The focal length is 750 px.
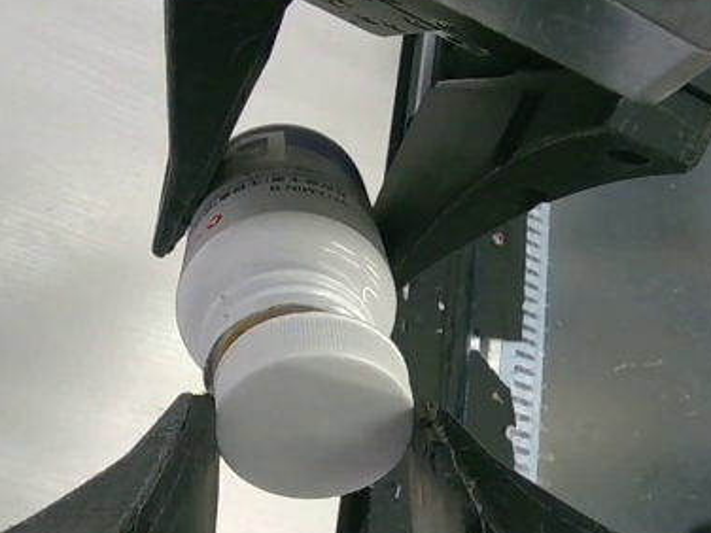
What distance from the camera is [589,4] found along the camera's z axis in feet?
0.239

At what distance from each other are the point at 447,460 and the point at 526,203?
84 mm

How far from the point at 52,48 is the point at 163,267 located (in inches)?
5.22

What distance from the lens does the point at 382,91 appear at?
20.57 inches

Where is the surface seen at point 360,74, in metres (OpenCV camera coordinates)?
(0.003, -0.130, 0.517)

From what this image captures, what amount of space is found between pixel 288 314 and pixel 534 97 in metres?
0.071

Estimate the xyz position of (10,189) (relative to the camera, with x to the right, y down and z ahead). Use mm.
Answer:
(-173, -38, 368)

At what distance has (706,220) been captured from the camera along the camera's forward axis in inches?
26.96

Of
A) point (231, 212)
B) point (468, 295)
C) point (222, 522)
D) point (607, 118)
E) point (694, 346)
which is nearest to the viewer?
point (607, 118)

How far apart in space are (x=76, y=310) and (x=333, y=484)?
0.848 feet

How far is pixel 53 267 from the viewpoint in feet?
1.205

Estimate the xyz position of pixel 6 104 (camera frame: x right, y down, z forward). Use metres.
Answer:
(-0.179, -0.083, 0.380)

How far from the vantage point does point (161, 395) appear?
376 millimetres

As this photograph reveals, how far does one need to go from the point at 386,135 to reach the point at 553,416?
22.6cm

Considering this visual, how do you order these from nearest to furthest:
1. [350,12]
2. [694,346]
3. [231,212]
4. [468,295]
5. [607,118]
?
[607,118] < [231,212] < [350,12] < [468,295] < [694,346]

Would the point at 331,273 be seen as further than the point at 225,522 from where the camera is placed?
No

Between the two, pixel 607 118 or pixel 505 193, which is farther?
pixel 505 193

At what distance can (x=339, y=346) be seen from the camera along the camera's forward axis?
0.131 meters

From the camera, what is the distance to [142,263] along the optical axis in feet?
1.289

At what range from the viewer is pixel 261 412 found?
0.443 ft

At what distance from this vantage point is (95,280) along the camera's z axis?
37.6cm

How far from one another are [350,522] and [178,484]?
34.1 centimetres
